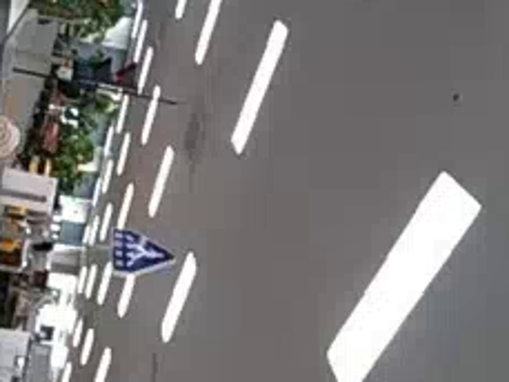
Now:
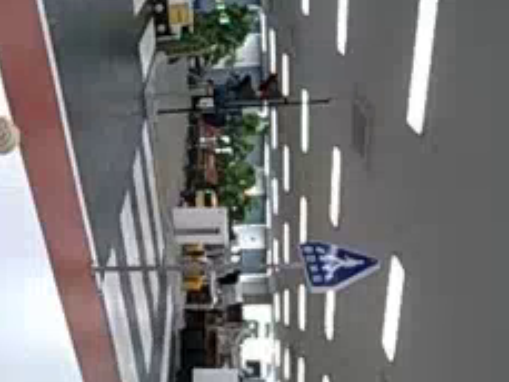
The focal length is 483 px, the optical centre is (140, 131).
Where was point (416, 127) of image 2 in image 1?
[237, 148]
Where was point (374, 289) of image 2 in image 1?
[167, 279]
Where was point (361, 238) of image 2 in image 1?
[172, 230]
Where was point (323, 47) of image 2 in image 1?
[183, 54]
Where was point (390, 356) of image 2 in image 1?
[166, 338]
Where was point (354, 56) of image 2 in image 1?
[206, 71]
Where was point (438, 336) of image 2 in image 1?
[207, 327]
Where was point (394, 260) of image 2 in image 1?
[189, 258]
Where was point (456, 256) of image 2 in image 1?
[238, 263]
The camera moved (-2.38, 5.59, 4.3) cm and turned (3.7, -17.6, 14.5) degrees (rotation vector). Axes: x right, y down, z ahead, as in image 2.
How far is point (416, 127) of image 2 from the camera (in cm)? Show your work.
Same point in image 1: (237, 148)
Lens distortion: small
Without the rotation = (237, 148) rotated by (-3.7, 17.6, -14.5) degrees = (412, 135)
Disparity in y = 135 - 127 = 8 px, too small to triangulate
Estimated depth ≈ 404.2 cm
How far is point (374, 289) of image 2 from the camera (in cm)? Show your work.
Same point in image 1: (167, 279)
Lens distortion: small
Without the rotation = (167, 279) rotated by (-3.7, 17.6, -14.5) degrees = (370, 295)
Disparity in y = 295 - 289 = 6 px, too small to triangulate
Estimated depth ≈ 550.3 cm
